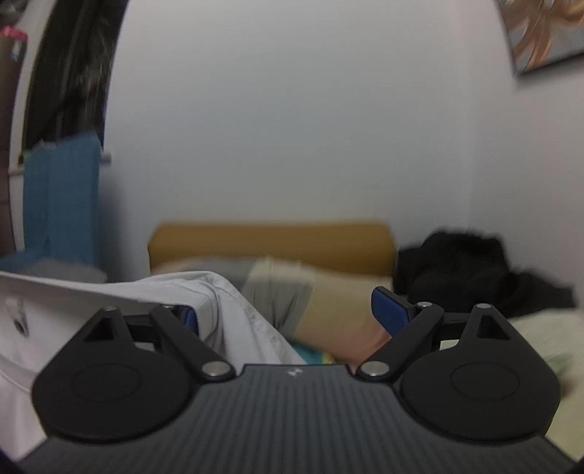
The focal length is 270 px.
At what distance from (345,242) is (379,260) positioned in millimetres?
133

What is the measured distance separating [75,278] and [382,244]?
1.04 meters

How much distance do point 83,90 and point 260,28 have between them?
1.00 meters

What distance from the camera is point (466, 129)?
0.93 m

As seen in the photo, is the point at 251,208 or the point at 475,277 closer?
the point at 475,277

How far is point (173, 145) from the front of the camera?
36.50 inches

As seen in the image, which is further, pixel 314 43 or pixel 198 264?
pixel 314 43

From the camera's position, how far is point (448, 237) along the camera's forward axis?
766 mm

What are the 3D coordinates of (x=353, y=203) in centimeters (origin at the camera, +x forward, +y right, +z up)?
(97.0, 20.6, 8.5)

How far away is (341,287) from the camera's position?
0.62m

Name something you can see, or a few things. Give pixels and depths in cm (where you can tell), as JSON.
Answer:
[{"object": "mustard cushion", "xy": [270, 243], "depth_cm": 85.7}, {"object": "garment", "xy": [234, 317]}]

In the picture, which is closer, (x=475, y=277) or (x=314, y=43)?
(x=475, y=277)

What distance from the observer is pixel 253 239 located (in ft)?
2.82

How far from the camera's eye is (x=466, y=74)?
0.88m

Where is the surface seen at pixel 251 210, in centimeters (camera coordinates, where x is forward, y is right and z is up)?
(96.3, -16.1, 6.1)

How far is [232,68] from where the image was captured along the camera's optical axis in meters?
0.89

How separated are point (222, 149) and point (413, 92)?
2.540 ft

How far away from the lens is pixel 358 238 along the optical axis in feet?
2.92
